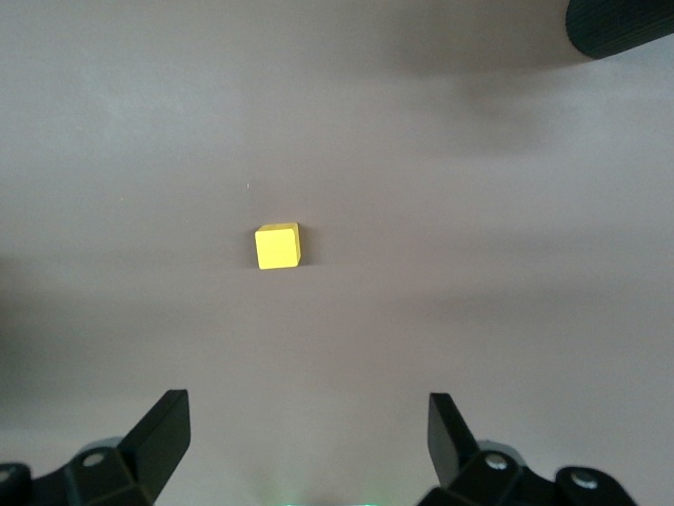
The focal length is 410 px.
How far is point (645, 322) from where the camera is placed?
0.590 m

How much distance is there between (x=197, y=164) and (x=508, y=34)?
42.5cm

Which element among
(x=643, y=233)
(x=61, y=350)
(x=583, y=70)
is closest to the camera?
(x=583, y=70)

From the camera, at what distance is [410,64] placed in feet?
1.659

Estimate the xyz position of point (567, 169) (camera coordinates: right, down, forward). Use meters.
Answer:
(0.302, -0.113, 0.537)

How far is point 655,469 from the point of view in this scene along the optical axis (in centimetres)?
65.4

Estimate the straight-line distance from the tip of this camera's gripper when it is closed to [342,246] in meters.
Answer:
0.406

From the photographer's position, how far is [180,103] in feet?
1.693

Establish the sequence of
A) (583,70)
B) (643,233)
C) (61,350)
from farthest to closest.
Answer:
(61,350) → (643,233) → (583,70)

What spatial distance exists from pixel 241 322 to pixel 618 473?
0.651 m

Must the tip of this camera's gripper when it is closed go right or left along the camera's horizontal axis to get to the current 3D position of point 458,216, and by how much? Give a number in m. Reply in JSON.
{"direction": "right", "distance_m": 0.172}

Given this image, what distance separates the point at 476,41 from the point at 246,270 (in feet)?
1.374

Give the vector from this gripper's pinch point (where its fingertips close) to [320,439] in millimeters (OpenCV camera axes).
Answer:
(-19, 231, 476)

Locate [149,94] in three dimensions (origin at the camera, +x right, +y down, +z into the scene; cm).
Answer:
(-24.2, -20.3, 51.3)

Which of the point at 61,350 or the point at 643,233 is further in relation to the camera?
the point at 61,350

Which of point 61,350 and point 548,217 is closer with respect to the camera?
point 548,217

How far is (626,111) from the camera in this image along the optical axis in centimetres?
51.9

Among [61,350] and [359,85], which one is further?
[61,350]

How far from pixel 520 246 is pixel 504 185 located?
0.089 m

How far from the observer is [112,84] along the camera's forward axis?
1.673 ft

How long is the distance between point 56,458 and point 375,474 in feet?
1.685

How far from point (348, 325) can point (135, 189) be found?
1.137ft

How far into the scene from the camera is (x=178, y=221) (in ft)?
1.818

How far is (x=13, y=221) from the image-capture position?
1.814ft

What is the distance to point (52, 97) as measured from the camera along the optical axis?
20.21 inches

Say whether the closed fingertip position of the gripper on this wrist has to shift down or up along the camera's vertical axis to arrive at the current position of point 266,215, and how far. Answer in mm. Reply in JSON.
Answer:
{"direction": "up", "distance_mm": 113}

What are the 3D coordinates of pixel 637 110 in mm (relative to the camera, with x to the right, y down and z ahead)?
(383, -186, 519)
